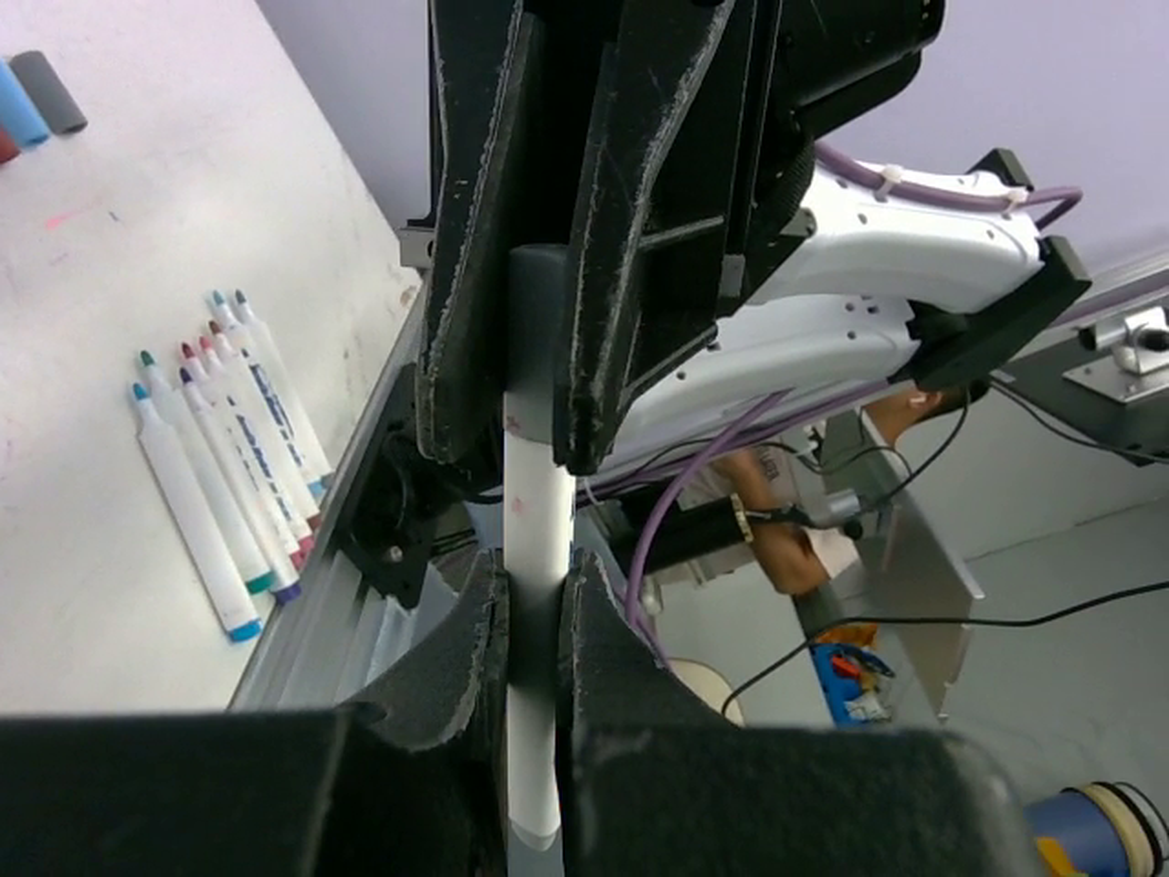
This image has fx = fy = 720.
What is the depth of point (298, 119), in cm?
52.1
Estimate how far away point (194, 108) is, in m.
0.40
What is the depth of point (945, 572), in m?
0.72
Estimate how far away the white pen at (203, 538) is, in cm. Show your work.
Physical size ≈ 11.2 cm
Opposite edges: (134, 384), (247, 637)
Size in pixels = √((247 - 134)² + (637 - 384)²) = 277 px
Distance = focal length · physical size / size in pixels = 720 · 11.2 / 277 = 29.1 cm
